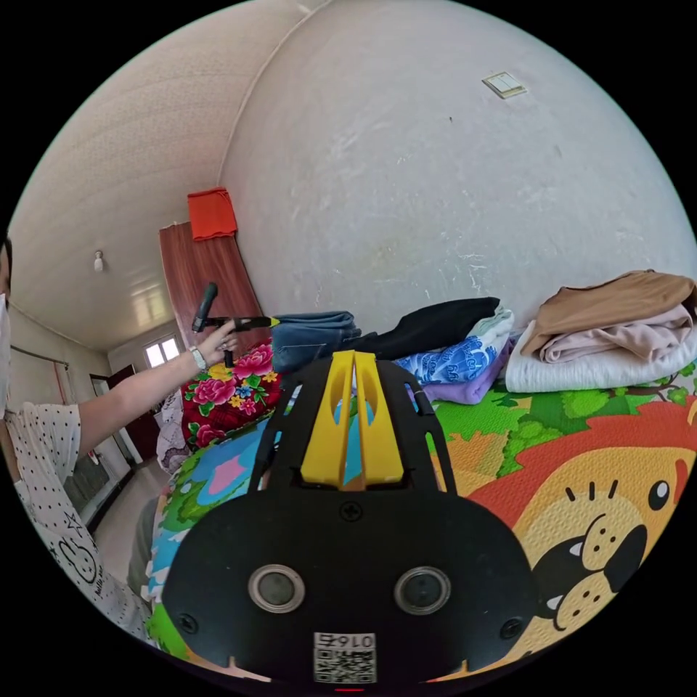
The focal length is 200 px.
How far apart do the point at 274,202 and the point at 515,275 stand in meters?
1.363

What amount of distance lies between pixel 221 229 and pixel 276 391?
66.39 inches

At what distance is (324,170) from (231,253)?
50.76 inches

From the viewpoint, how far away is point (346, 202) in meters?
0.734

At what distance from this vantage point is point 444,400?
38.3 centimetres

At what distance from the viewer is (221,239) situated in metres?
1.499

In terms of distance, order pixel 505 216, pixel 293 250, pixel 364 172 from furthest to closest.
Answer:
pixel 293 250
pixel 364 172
pixel 505 216

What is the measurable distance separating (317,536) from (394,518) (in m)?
0.020

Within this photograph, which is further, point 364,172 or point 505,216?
point 364,172

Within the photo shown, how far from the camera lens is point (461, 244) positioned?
528mm

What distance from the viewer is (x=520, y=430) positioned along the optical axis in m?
0.203

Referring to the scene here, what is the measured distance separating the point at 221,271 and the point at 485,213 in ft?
6.227

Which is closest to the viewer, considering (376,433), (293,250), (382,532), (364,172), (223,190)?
(382,532)

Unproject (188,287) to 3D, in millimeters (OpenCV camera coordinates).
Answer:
(-1348, -545, 1317)

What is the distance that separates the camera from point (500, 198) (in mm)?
378

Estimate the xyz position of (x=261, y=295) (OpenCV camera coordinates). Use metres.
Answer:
(-0.792, -0.511, 1.657)

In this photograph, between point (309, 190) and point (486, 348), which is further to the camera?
point (309, 190)

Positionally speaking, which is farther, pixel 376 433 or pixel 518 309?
pixel 518 309

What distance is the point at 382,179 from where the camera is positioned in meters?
0.585

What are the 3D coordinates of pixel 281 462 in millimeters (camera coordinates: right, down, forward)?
(-24, 36, 61)

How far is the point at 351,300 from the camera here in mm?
951

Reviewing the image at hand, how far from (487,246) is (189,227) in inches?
87.82

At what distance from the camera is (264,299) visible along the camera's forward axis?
1632 mm
